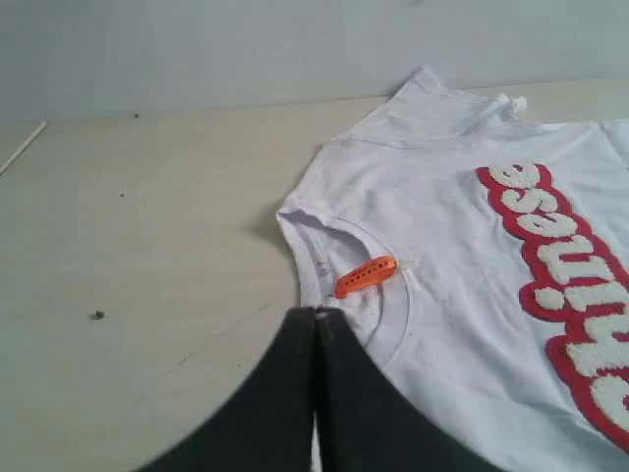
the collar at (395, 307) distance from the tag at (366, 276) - 30 millimeters
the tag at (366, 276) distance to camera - 358 millimeters
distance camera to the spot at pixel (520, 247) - 391 millimeters
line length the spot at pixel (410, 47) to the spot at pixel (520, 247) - 346 millimeters
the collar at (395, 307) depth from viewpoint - 348 millimeters
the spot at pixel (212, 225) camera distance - 449 millimeters
